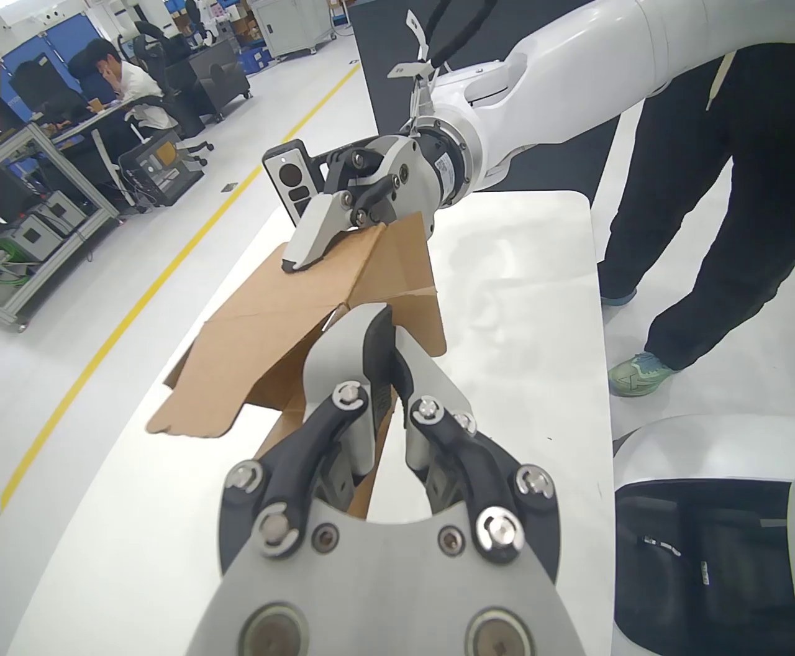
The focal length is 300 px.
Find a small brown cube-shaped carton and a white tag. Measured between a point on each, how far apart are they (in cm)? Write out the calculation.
Small brown cube-shaped carton: pixel (249, 351), depth ≈ 11.5 cm
White tag: pixel (443, 164), depth ≈ 21.1 cm
Offset across the image ≈ 15.9 cm
Depth offset = 21.1 - 11.5 = 9.6 cm
Distance = √(offset across the image² + depth offset²) = √(15.9² + 9.6²) = 18.6 cm
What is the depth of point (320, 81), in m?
3.36
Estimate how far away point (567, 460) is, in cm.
26.7
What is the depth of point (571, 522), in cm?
24.0
